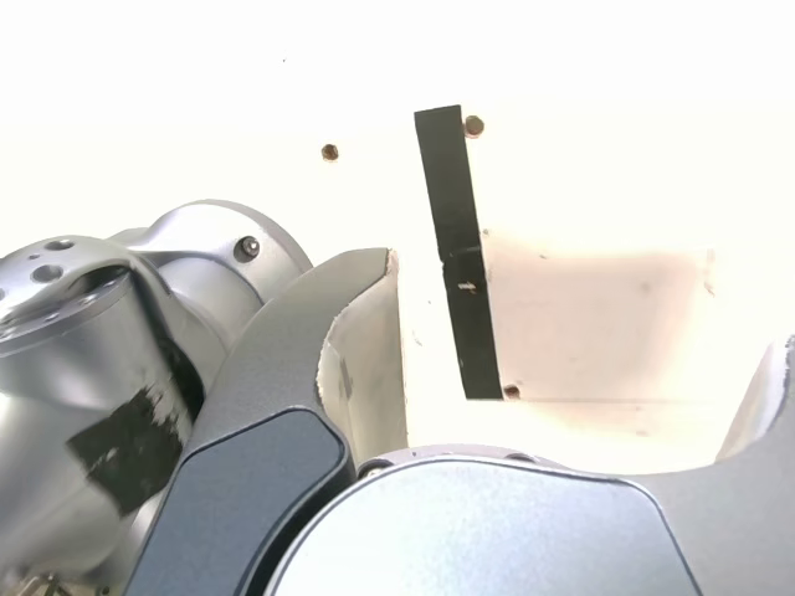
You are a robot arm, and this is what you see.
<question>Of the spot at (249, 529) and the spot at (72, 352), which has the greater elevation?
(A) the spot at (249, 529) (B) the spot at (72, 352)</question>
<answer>A</answer>
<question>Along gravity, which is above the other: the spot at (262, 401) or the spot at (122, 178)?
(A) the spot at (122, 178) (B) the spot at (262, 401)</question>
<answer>B</answer>
